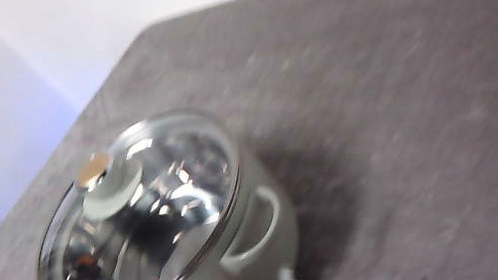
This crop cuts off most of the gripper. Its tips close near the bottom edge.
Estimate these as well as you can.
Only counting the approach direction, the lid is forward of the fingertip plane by 35.2 cm.
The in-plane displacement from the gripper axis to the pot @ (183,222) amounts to 1.0 cm to the left and 15.1 cm down.
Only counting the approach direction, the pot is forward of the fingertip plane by 36.0 cm.
